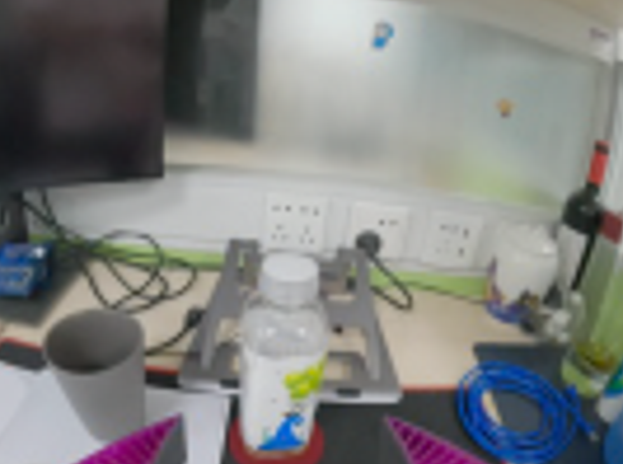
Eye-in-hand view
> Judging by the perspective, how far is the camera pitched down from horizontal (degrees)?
24°
